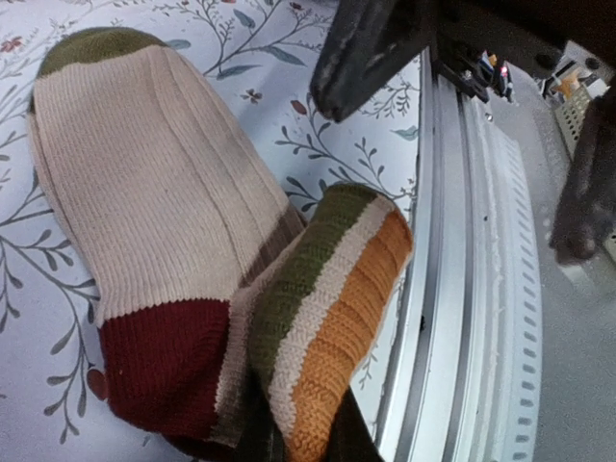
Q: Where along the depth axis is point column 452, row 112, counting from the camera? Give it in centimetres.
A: 23.8 centimetres
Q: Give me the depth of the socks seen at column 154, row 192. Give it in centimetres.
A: 10.5 centimetres
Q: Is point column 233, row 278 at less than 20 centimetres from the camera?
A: yep
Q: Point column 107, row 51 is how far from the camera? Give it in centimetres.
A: 10.9 centimetres
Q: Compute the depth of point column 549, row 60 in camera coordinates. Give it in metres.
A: 0.086 metres
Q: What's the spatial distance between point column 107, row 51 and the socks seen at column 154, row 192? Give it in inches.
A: 2.8 inches
